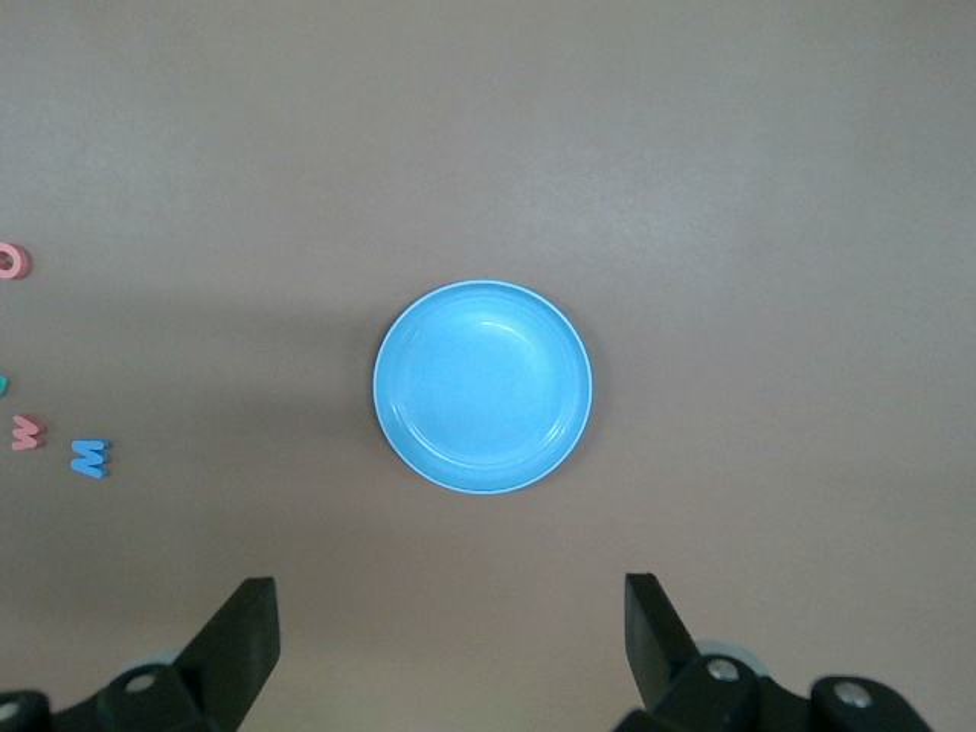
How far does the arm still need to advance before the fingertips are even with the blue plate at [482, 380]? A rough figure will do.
39 cm
